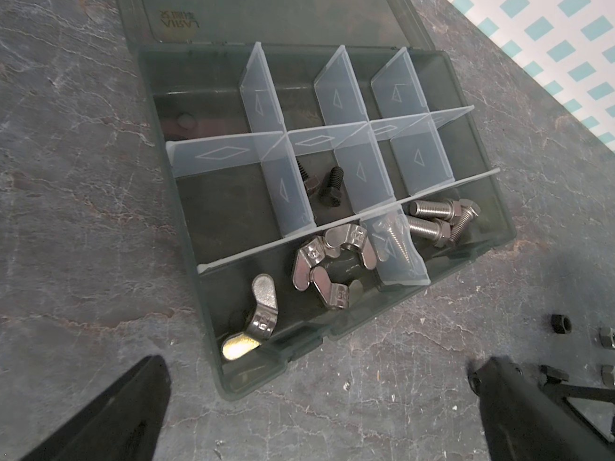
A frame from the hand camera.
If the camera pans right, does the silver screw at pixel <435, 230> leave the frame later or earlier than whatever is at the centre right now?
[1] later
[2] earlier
[1] later
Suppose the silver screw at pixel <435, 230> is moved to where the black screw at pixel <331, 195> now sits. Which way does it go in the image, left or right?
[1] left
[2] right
[1] left
